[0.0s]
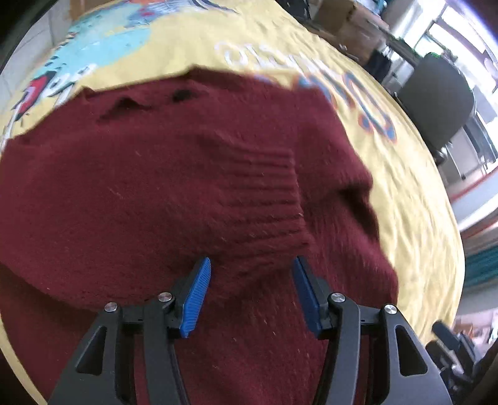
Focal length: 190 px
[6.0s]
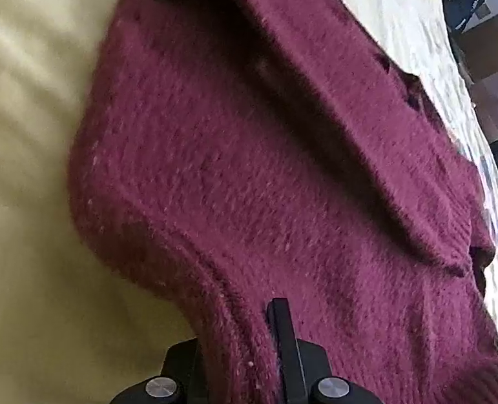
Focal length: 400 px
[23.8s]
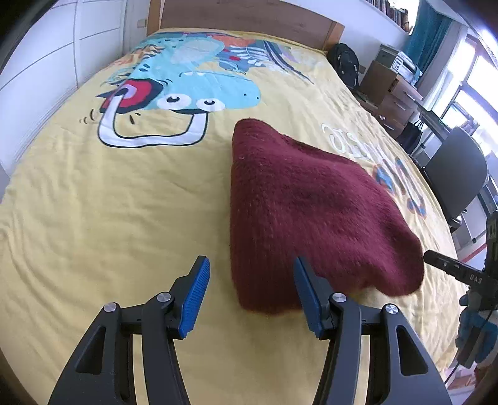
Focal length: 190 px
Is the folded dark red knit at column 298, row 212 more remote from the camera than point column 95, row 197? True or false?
False.
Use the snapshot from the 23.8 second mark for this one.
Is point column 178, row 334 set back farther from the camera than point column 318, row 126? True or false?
False.
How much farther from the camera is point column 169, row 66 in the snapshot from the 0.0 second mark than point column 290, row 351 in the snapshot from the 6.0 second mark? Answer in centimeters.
12.7 centimeters.
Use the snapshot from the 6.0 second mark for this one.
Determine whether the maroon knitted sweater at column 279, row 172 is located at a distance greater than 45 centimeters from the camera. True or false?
False.
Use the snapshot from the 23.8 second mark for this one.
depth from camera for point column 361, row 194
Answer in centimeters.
Approx. 20.4 centimeters.
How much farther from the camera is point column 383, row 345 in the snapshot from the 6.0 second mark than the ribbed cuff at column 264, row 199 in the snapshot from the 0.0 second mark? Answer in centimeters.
11.0 centimeters.
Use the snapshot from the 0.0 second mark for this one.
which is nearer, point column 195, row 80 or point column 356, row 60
Point column 195, row 80.
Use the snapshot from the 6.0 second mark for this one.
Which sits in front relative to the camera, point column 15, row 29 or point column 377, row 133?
Point column 15, row 29.
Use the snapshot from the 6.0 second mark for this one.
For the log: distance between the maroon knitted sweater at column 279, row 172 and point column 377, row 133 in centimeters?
Approx. 11.2 centimeters.
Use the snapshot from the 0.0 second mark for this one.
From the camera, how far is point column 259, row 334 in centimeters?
Approx. 12.5 centimeters.
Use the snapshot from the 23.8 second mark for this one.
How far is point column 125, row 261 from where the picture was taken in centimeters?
Approx. 17.7 centimeters.
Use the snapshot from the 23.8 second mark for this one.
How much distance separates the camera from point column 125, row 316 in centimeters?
Approx. 6.0 centimeters.
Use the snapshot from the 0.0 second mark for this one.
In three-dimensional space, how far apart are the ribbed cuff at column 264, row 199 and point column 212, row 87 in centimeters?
Approx. 15.7 centimeters.
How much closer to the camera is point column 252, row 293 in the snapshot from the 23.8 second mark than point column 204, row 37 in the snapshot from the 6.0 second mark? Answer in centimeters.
6.5 centimeters.
